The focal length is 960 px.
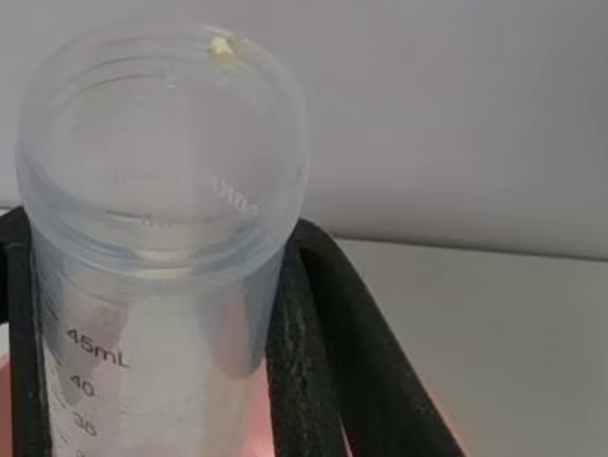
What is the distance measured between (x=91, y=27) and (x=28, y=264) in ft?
0.636

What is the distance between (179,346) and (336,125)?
8.66 inches

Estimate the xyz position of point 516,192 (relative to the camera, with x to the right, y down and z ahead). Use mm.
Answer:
(68, -11, 349)

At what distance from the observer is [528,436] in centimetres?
34.5

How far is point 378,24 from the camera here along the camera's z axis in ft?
0.935

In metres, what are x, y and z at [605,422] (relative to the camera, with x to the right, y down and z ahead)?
(0.097, 0.065, 0.349)

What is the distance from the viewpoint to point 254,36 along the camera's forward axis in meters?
0.291

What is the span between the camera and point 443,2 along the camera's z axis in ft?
0.905

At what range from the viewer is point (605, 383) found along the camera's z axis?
0.356 meters

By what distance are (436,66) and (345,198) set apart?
0.076 meters

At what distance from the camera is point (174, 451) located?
0.415ft

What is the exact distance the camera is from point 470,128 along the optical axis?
1.057ft

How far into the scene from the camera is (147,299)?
10.5 centimetres

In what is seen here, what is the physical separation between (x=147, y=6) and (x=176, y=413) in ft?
0.617
